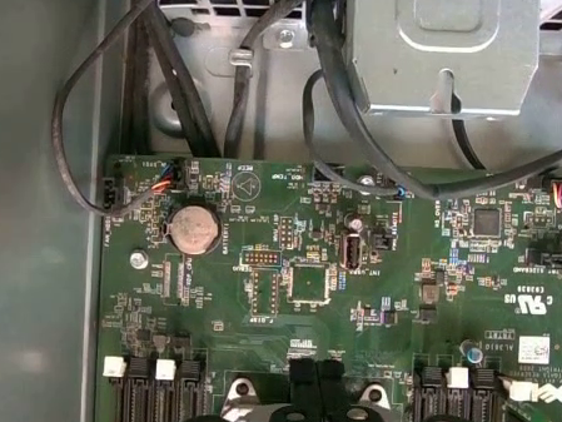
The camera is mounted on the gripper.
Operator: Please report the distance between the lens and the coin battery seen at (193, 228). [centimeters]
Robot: 20.5 cm
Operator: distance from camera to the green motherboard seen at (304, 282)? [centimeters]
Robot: 21.1 cm
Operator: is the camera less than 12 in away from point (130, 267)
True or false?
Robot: True
